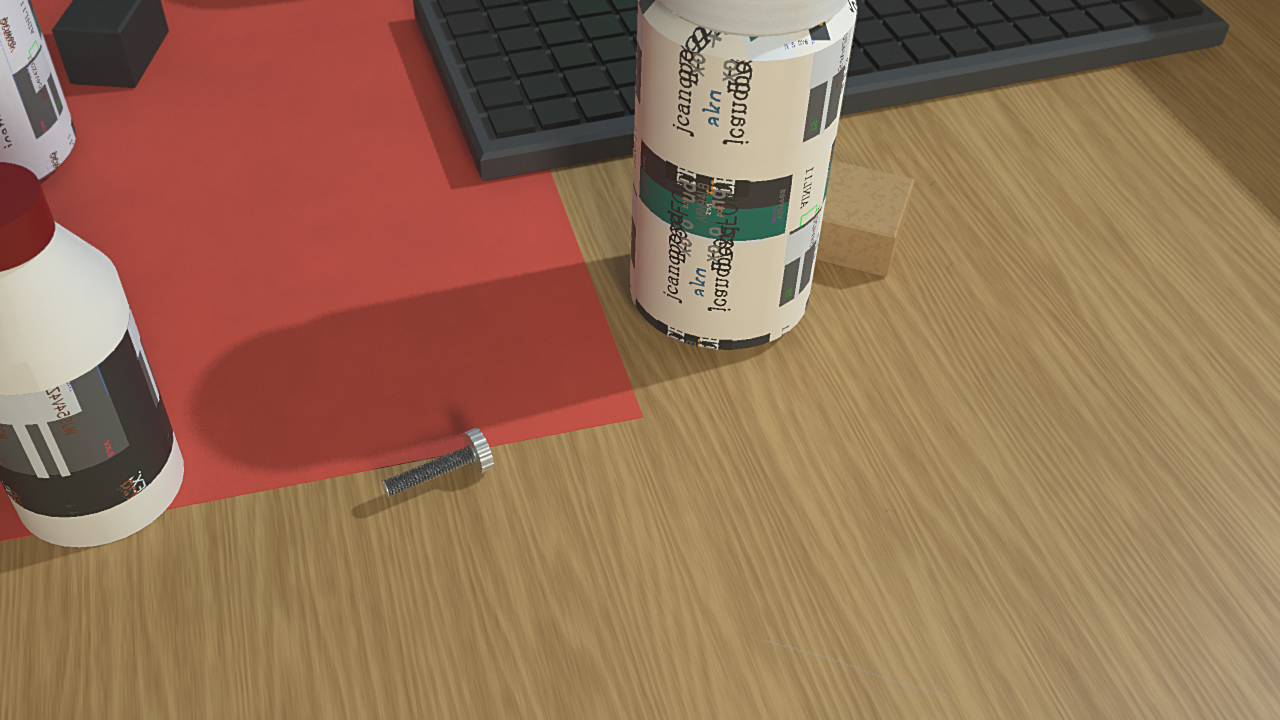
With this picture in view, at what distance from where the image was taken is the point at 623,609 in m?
0.384

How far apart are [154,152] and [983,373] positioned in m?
0.342

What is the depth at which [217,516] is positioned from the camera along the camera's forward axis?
15.89 inches

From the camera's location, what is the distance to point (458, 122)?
0.547m

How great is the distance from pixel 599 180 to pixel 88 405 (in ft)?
0.768

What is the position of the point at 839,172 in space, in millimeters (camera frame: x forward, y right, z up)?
(501, 78, 73)

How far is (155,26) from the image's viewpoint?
0.577 metres

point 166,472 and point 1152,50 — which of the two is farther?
point 1152,50

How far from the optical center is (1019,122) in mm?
564

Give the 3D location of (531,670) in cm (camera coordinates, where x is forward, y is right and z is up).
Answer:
(36.9, -3.1, -8.9)

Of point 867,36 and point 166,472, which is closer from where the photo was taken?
point 166,472

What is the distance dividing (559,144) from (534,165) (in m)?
0.013

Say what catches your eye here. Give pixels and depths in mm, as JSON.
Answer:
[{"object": "bolt", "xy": [445, 464], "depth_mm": 409}]

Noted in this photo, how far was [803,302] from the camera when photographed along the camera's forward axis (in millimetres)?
459

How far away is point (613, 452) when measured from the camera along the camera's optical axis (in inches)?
16.78

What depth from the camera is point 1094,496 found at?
0.419 metres

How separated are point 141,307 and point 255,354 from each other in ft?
0.167

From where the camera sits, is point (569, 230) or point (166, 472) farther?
point (569, 230)
